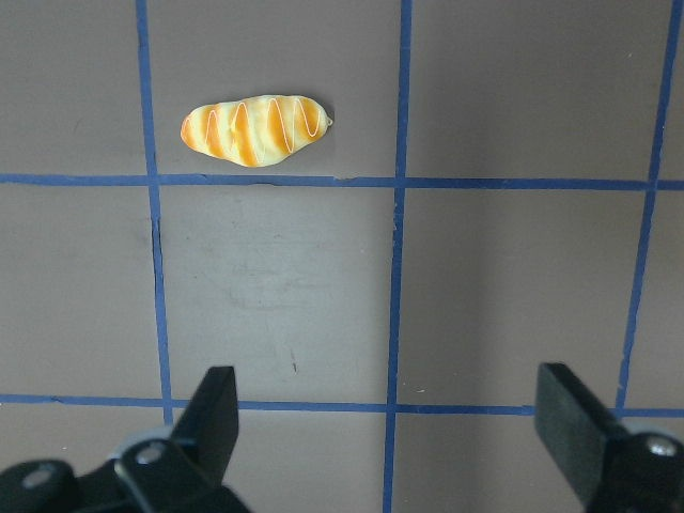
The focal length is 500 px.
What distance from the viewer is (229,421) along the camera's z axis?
0.440 feet

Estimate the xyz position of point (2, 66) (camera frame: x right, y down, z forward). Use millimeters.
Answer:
(-327, -176, 466)

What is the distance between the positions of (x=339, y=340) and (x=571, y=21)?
0.37 metres

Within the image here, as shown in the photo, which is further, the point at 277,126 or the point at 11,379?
the point at 11,379

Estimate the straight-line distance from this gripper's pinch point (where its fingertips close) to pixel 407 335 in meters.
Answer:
0.36

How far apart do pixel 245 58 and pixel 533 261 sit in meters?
0.34

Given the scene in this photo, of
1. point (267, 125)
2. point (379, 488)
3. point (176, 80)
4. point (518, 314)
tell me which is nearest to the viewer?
point (267, 125)

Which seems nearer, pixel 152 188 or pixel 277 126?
pixel 277 126

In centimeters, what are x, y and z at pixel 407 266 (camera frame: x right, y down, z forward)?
(5.7, 1.2, 49.9)

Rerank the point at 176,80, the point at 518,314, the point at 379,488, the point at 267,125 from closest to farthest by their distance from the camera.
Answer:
1. the point at 267,125
2. the point at 176,80
3. the point at 518,314
4. the point at 379,488

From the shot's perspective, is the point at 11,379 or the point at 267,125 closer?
the point at 267,125

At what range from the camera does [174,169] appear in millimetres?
484

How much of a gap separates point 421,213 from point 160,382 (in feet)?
1.07

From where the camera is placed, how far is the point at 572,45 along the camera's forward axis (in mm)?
450

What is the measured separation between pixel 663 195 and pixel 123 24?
530 mm

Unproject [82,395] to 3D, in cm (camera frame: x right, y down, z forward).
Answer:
(-29.0, 15.3, 54.0)

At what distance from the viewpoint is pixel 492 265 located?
49.7 cm

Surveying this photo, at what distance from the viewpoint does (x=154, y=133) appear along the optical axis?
47.6 centimetres

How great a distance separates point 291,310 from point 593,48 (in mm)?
376

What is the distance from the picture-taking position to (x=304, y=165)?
0.48 m

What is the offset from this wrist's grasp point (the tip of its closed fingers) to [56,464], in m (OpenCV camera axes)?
(-0.068, 0.002, -0.063)

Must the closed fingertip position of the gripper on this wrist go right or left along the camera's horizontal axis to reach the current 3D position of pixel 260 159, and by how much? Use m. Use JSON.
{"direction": "left", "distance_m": 0.093}

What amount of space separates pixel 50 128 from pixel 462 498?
1.884ft

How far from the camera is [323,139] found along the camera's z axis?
47.4cm

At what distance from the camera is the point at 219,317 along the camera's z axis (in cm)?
51.6

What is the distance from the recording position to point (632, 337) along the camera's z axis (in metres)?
0.51

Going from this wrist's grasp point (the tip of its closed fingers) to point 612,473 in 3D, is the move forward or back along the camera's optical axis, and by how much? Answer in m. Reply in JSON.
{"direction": "back", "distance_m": 0.062}
